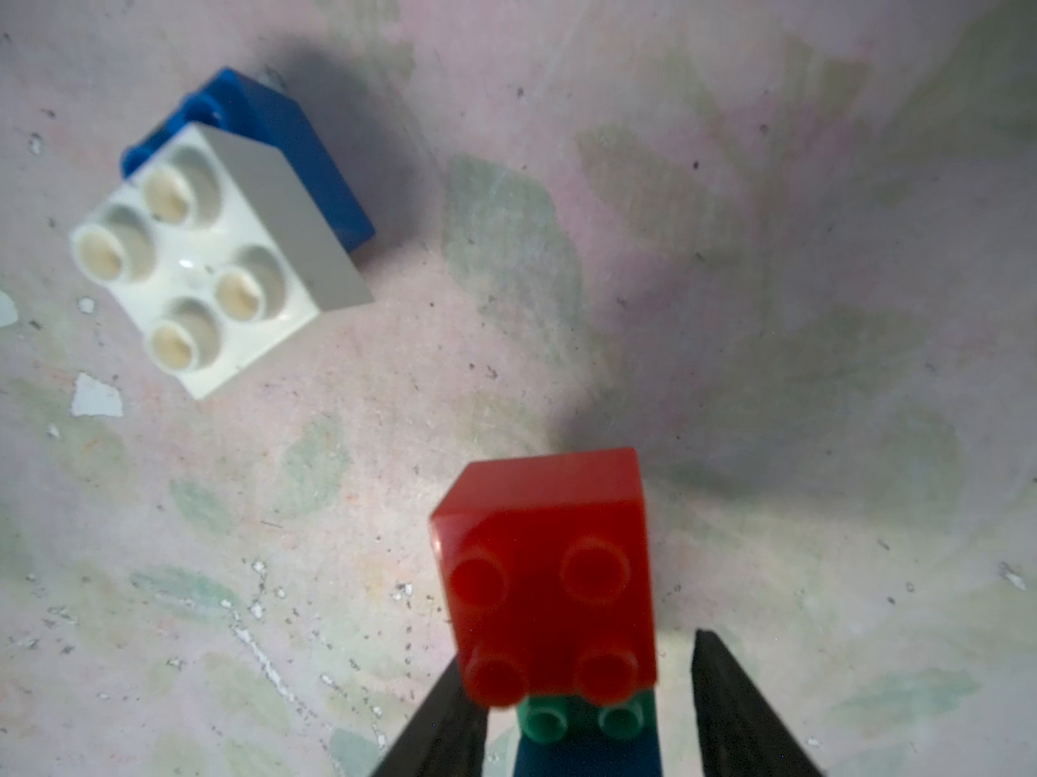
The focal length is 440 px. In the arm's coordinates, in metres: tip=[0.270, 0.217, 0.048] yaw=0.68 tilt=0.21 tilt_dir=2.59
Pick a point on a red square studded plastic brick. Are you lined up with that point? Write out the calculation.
Red square studded plastic brick: pixel (544, 578)
Where the gripper would land: (589, 545)
Gap right in the picture ≈ -0.004 m
Gap up in the picture ≈ 0.034 m, ignoring height (the point only appears below the landing spot because of the viewpoint)
Picture right, in the arm's axes = (cos(yaw), sin(yaw)) = (cos(0.68), sin(0.68)) = (0.778, 0.629)
Picture up, in the arm's axes = (-sin(yaw), cos(yaw)) = (-0.629, 0.778)
Move = gap right × picture right + gap up × picture up = -0.004 × (0.778, 0.629) + 0.034 × (-0.629, 0.778) = (-0.024, 0.024) m
Goal = tip + move = (0.270, 0.217) + (-0.024, 0.024) = (0.246, 0.241) m
Length of the move = √((-0.024)² + 0.024²) = 0.034 m
Lined up (within 0.02 m)? 0.034 ≥ 0.02, so no
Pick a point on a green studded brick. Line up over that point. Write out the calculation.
Green studded brick: pixel (585, 720)
Where the gripper would land: (589, 545)
Gap right in the picture ≈ 0.002 m
Gap up in the picture ≈ -0.013 m
Picture right, in the arm's axes = (cos(yaw), sin(yaw)) = (cos(0.68), sin(0.68)) = (0.778, 0.629)
Picture up, in the arm's axes = (-sin(yaw), cos(yaw)) = (-0.629, 0.778)
Move = gap right × picture right + gap up × picture up = 0.002 × (0.778, 0.629) + (-0.013) × (-0.629, 0.778) = (0.010, -0.009) m
Goal = tip + move = (0.270, 0.217) + (0.010, -0.009) = (0.280, 0.208) m
Length of the move = √(0.010² + (-0.009)²) = 0.013 m
Lined up before moving (within 0.02 m)? 0.013 < 0.02, so yes
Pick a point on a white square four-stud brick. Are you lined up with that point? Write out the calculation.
White square four-stud brick: pixel (201, 263)
Where the gripper would land: (589, 545)
Gap right in the picture ≈ -0.066 m
Gap up in the picture ≈ 0.075 m
Picture right, in the arm's axes = (cos(yaw), sin(yaw)) = (cos(0.68), sin(0.68)) = (0.778, 0.629)
Picture up, in the arm's axes = (-sin(yaw), cos(yaw)) = (-0.629, 0.778)
Move = gap right × picture right + gap up × picture up = -0.066 × (0.778, 0.629) + 0.075 × (-0.629, 0.778) = (-0.099, 0.017) m
Goal = tip + move = (0.270, 0.217) + (-0.099, 0.017) = (0.171, 0.234) m
Length of the move = √((-0.099)² + 0.017²) = 0.100 m
Lined up (within 0.02 m)? 0.100 ≥ 0.02, so no
